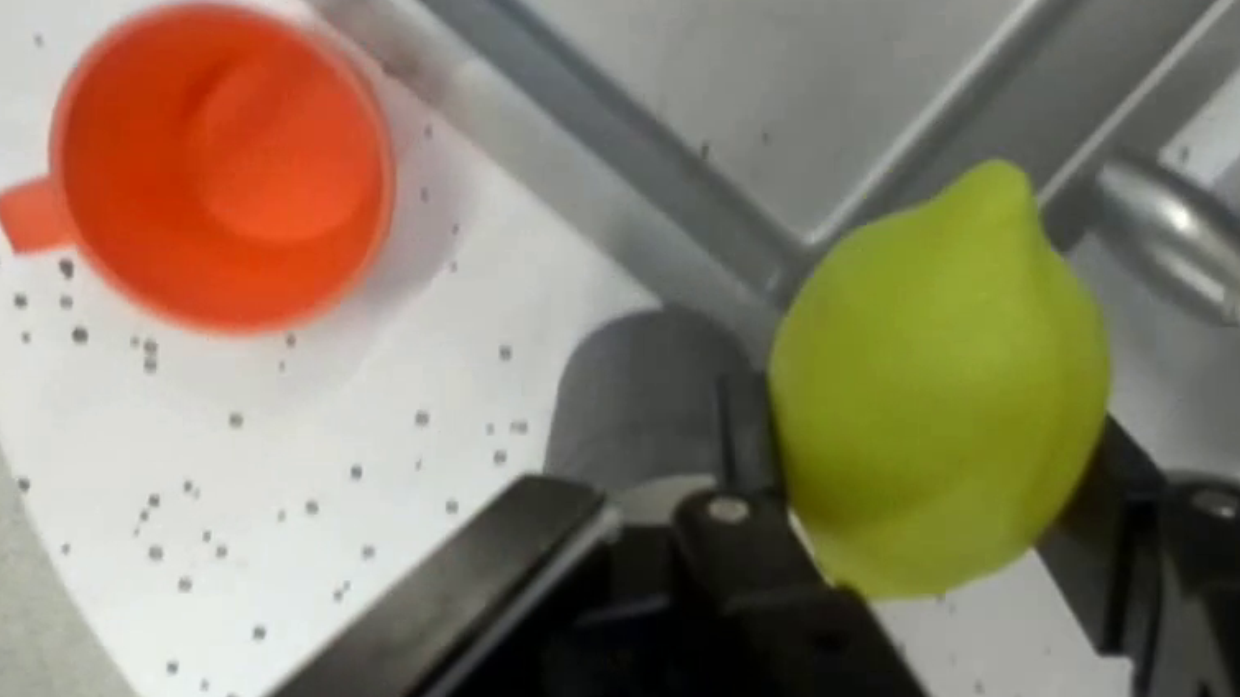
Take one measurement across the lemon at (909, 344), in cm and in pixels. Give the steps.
Actual size ≈ 4.5 cm
Endpoints: (850, 231), (1020, 554)
Size in pixels = √((1020 - 850)² + (554 - 231)²) = 365 px
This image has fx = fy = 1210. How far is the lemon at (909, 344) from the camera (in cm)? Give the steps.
Depth = focal length × actual size / size in pixels = 1210 × 4.5 / 365 = 14.9 cm
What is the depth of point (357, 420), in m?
0.27
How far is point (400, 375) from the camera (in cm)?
26.2
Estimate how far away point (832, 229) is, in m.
0.30
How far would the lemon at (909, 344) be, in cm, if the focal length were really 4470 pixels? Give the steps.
Depth = focal length × actual size / size in pixels = 4470 × 4.5 / 365 = 55.1 cm
